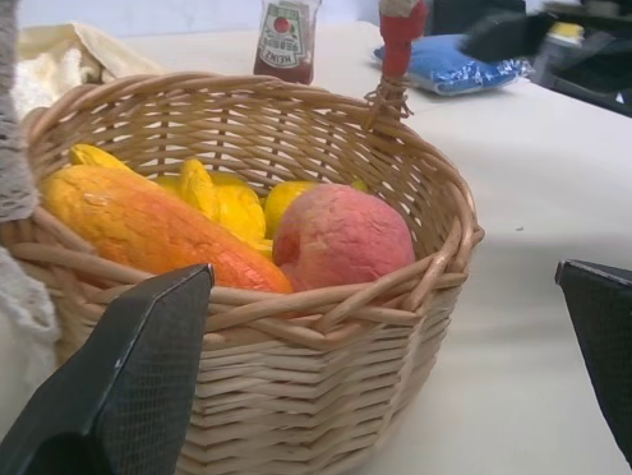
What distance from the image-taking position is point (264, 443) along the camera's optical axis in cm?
16.6

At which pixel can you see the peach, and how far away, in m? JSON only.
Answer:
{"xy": [341, 235], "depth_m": 0.198}

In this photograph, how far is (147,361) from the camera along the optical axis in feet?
0.227

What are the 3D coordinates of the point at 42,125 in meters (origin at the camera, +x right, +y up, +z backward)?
(-0.116, 0.047, -0.216)

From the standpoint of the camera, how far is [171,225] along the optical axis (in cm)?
18.6

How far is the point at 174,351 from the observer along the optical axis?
8.1 cm

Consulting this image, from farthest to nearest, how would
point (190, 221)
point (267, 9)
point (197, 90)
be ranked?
point (267, 9)
point (197, 90)
point (190, 221)

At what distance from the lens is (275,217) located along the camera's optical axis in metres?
0.283

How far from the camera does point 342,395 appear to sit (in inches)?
6.59

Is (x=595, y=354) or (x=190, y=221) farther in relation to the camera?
(x=190, y=221)

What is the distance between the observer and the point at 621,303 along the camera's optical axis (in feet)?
0.257

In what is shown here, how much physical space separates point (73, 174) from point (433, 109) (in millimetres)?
513

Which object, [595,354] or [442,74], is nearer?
[595,354]

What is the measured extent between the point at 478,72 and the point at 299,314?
63.4cm

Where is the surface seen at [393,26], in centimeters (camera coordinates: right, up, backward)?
(3.6, 9.9, -23.5)

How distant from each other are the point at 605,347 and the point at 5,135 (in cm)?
14.9

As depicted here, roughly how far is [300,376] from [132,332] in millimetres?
91

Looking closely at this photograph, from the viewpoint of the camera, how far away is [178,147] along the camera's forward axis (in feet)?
0.965
